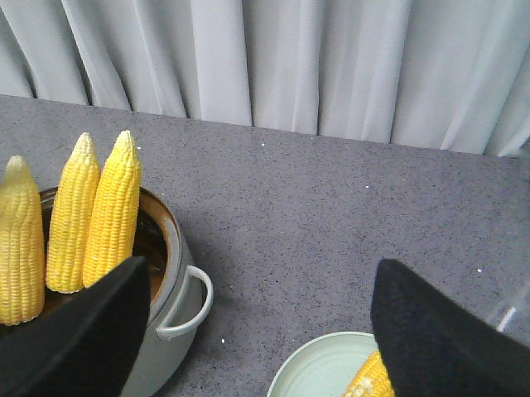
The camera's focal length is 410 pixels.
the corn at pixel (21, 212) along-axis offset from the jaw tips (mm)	234
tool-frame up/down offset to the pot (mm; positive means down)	177
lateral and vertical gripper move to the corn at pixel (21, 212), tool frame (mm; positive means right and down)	(-216, 83)
